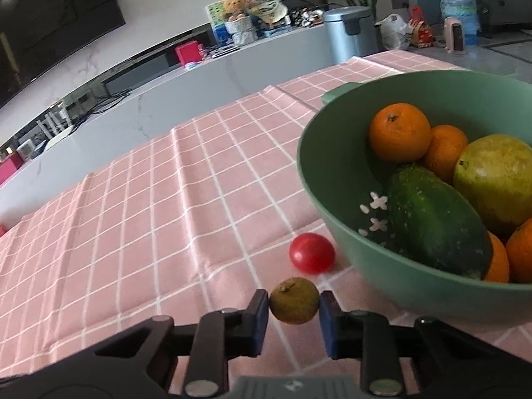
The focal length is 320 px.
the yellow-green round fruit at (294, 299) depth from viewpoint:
13.4 centimeters
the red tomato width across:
2.9 centimeters
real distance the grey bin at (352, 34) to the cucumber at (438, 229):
148.3 centimeters
